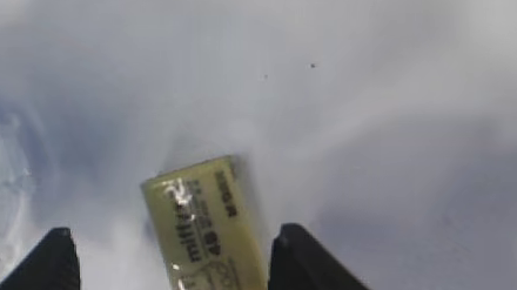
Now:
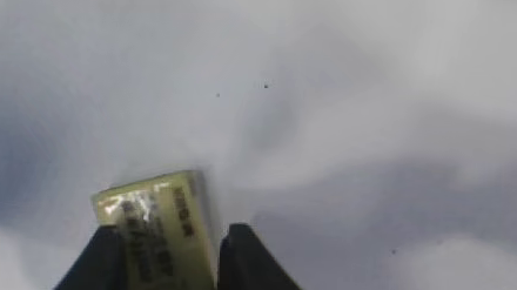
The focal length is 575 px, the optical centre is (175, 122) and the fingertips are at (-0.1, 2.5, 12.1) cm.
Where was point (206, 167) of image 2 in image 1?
[248, 150]
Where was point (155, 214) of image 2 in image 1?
[200, 198]
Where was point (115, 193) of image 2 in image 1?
[162, 180]
